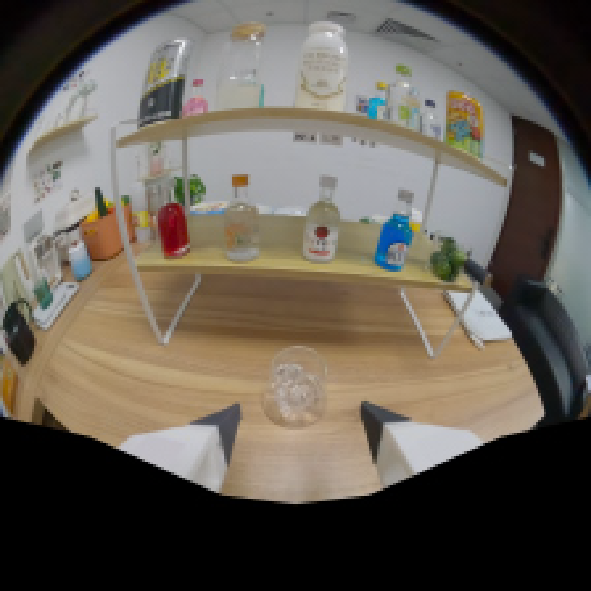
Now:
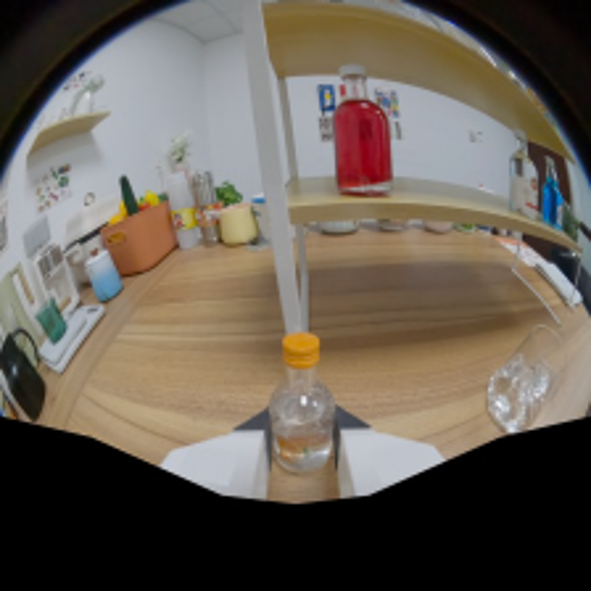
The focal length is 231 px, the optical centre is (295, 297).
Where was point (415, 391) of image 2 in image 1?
[216, 364]
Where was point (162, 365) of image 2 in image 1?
[105, 327]
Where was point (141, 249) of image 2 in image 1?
[107, 242]
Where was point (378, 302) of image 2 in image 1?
[233, 304]
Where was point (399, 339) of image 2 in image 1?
[228, 331]
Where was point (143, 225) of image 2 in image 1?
[110, 225]
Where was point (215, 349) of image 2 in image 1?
[132, 321]
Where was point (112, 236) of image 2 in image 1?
[87, 230]
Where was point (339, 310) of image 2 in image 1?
[205, 306]
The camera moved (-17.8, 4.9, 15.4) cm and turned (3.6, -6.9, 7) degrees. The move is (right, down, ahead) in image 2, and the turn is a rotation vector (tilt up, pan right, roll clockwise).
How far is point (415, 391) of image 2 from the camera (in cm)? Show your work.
Same point in image 1: (216, 364)
Lens distortion: too large to triangulate
Estimated depth: about 18.0 cm
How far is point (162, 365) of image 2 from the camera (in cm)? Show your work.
Same point in image 1: (105, 327)
Lens distortion: too large to triangulate
Estimated depth: about 23.8 cm
